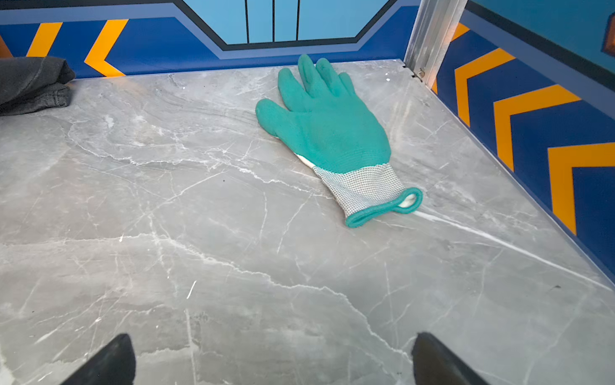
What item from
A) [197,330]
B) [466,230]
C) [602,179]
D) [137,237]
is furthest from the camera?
[602,179]

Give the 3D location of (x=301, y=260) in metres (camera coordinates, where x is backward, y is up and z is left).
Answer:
(-0.205, -0.045, 0.006)

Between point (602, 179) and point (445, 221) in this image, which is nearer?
point (445, 221)

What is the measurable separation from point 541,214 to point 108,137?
1.314ft

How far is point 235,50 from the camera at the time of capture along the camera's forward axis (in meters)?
0.406

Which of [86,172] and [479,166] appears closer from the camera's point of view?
[86,172]

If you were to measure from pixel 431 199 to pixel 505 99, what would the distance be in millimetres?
194

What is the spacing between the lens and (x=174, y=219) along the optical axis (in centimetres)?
21.6

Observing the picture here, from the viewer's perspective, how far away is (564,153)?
30.5 centimetres

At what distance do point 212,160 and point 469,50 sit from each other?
0.365m

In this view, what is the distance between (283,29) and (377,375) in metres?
0.404

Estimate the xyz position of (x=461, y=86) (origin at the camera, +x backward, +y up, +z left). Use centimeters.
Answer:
(-42.0, 14.0, -21.0)

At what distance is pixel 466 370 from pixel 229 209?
0.184m

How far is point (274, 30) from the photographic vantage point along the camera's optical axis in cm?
40.2

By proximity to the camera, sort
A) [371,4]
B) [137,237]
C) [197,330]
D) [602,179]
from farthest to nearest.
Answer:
[371,4] > [602,179] > [137,237] > [197,330]

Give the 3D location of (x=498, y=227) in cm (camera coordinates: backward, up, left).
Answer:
(-24.2, -2.5, -14.6)

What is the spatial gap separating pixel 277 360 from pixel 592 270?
0.225m

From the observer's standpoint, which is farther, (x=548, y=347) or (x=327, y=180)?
(x=327, y=180)

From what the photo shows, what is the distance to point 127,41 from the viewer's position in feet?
1.185

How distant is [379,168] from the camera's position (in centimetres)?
25.6

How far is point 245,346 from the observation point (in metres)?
0.166

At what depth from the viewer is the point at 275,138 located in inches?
11.48

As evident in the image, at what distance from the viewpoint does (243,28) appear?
39.0 cm
